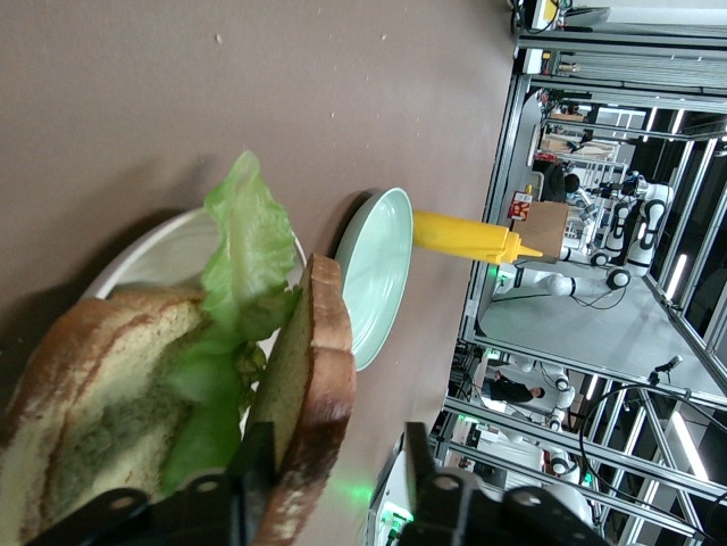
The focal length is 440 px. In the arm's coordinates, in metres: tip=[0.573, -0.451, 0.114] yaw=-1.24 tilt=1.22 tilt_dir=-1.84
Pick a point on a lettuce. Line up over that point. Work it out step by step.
Lettuce: at (245, 263)
Where the gripper would land: (174, 380)
Offset right in the picture ≈ 0.054 m
Offset up in the picture ≈ 0.028 m
Picture right, in the arm's axes = (cos(yaw), sin(yaw)) = (cos(-1.24), sin(-1.24)) = (0.325, -0.946)
Picture up, in the arm's axes = (-sin(yaw), cos(yaw)) = (0.946, 0.325)
Move = offset right × picture right + offset up × picture up = 0.054 × (0.325, -0.946) + 0.028 × (0.946, 0.325) = (0.044, -0.042) m
Target = tip + move = (0.573, -0.451) + (0.044, -0.042) = (0.617, -0.493) m
Length of the move = √(0.044² + (-0.042)²) = 0.061 m
Lined up to begin with (within 0.02 m)? 0.061 ≥ 0.02, so no
